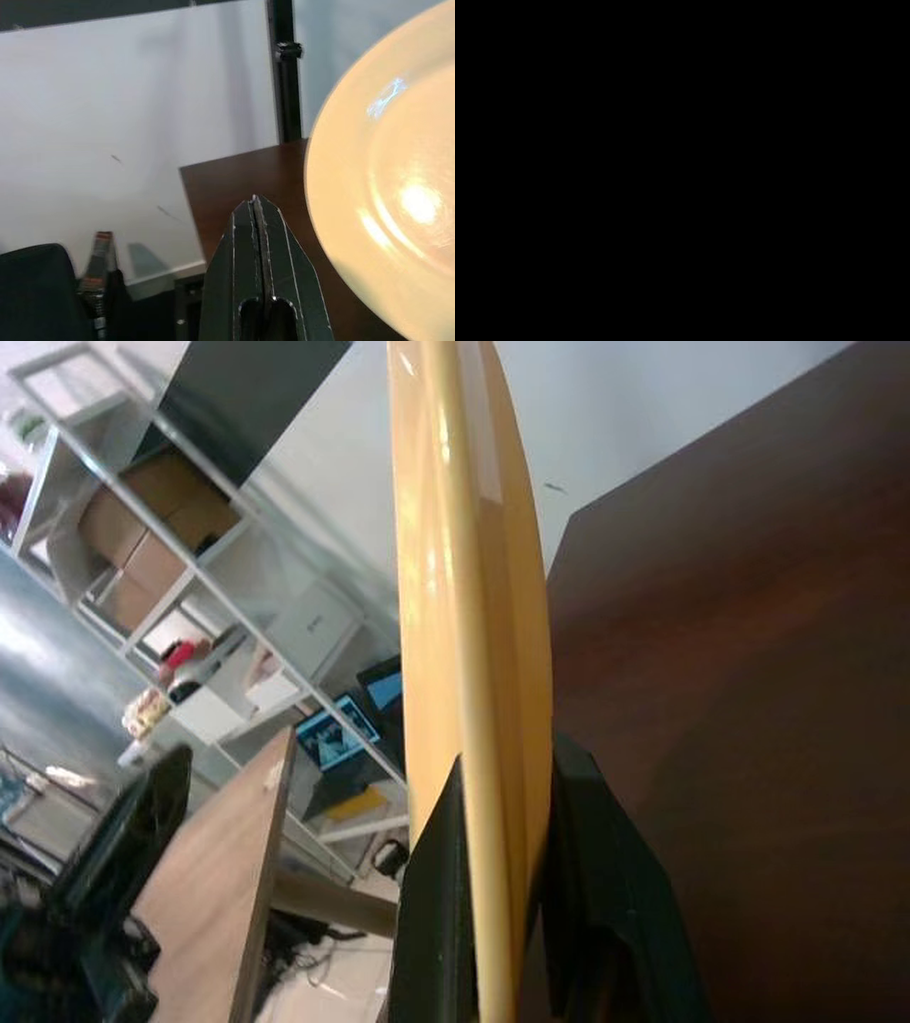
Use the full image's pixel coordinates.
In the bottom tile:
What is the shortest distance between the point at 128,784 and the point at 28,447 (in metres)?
1.269

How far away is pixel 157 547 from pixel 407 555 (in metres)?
1.239

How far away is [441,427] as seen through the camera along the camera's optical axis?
0.213ft

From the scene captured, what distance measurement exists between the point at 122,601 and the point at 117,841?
1371 mm

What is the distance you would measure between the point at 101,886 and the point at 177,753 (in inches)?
2.73

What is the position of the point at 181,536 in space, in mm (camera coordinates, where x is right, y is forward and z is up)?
(-585, 1237, 296)

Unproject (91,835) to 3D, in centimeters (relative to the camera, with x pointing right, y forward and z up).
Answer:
(-16.6, 26.4, -7.4)

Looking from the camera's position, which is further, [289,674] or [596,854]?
[289,674]

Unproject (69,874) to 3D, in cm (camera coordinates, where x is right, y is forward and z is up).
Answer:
(-16.6, 24.9, -8.7)

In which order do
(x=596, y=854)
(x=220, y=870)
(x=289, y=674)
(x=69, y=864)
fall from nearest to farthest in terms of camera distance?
(x=596, y=854)
(x=69, y=864)
(x=220, y=870)
(x=289, y=674)

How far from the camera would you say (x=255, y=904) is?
0.466 metres

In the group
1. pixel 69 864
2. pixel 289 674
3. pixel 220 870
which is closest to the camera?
pixel 69 864

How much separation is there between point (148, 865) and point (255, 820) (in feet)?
1.231

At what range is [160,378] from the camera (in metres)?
1.182

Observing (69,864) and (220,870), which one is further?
(220,870)

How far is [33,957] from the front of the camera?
0.226 metres

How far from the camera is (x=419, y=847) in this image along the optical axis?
7.6cm

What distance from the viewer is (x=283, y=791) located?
65.5 centimetres

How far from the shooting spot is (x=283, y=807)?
24.80 inches

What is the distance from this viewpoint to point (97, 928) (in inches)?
9.67

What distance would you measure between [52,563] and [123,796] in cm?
129.1

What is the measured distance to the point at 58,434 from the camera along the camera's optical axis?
41.37 inches
